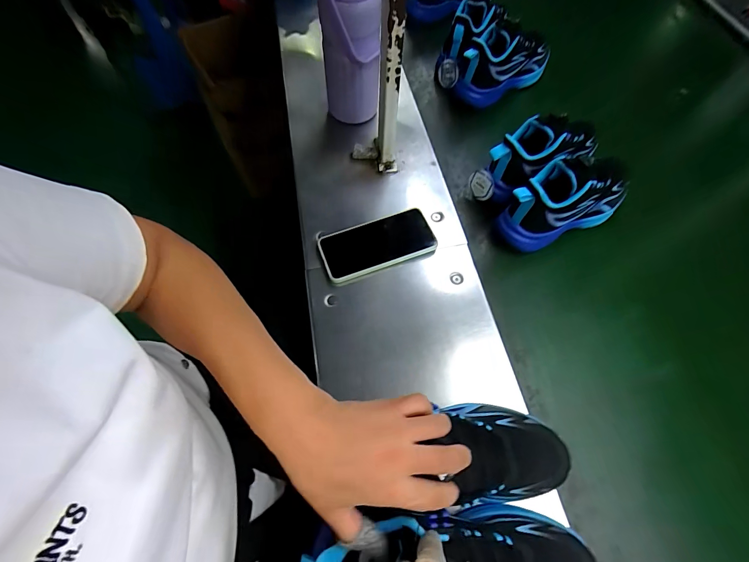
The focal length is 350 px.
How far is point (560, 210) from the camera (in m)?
0.473
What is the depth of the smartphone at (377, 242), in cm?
50.5
